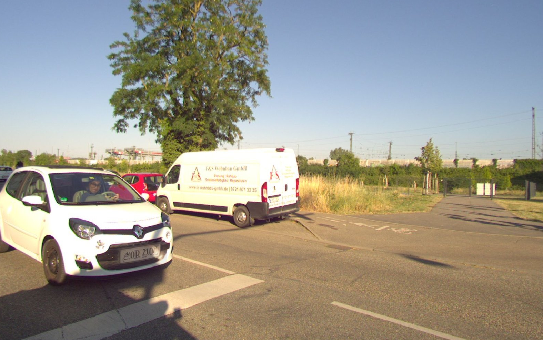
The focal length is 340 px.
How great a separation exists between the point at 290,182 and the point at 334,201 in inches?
154

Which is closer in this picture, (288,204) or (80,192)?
(80,192)

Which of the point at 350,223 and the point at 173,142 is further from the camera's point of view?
the point at 173,142

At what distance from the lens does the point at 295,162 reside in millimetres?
11787

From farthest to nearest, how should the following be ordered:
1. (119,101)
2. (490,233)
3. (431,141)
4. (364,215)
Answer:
(431,141) > (119,101) > (364,215) > (490,233)

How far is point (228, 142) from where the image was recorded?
89.2 ft

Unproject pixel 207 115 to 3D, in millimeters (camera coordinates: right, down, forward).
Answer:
(-4347, -3537, 22735)

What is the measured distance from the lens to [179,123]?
71.4 feet

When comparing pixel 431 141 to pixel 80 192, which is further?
pixel 431 141

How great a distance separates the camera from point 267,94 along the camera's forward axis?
74.1 ft

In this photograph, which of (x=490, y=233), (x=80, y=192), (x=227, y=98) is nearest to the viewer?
(x=80, y=192)

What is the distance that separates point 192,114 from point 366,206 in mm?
12639

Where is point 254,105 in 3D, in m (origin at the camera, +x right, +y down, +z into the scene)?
(-1.33, -4.85, 26.53)

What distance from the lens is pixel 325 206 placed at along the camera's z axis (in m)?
14.5

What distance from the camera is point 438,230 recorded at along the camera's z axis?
37.4 ft

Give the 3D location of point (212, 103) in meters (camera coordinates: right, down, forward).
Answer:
(-3.77, -4.16, 21.62)

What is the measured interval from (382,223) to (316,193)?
3977 mm

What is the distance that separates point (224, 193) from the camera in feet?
36.8

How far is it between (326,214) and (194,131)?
1270 cm

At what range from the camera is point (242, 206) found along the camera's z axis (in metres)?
11.1

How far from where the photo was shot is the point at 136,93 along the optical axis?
883 inches

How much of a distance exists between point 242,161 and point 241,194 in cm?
101

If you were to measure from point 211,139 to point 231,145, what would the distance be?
15.8 feet
